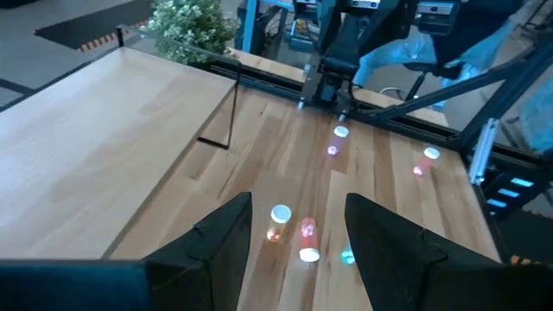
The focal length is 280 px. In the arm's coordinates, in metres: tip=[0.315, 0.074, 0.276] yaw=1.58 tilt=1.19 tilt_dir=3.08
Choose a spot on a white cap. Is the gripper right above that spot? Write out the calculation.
White cap: pixel (281, 212)
Spot straight below the gripper: below the image
Gap right in the image ≈ 0.037 m
Gap up in the image ≈ 0.169 m
Image right, in the arm's axes = (cos(yaw), sin(yaw)) = (cos(1.58), sin(1.58)) = (-0.009, 1.000)
Image up, in the arm's axes = (-sin(yaw), cos(yaw)) = (-1.000, -0.009)
Move = gap right × image right + gap up × image up = 0.037 × (-0.009, 1.000) + 0.169 × (-1.000, -0.009) = (-0.169, 0.035) m
New position = tip + move = (0.315, 0.074) + (-0.169, 0.035) = (0.146, 0.109) m
Length of the move = √((-0.169)² + 0.035²) = 0.173 m
Lined up (within 0.02 m)? 0.173 ≥ 0.02, so no
